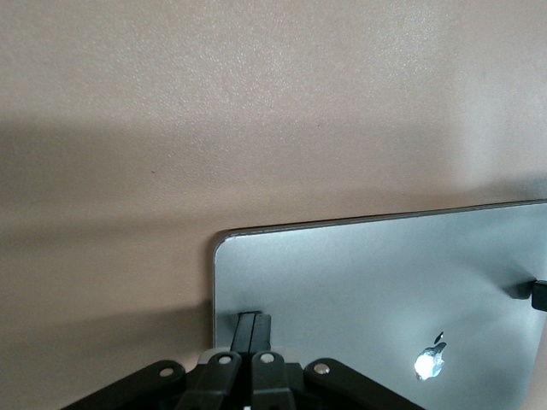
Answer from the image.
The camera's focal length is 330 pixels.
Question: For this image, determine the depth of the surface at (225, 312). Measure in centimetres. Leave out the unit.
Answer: 16.0

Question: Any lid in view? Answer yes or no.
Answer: Yes

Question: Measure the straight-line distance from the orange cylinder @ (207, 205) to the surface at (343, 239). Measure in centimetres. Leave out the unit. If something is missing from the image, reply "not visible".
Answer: not visible

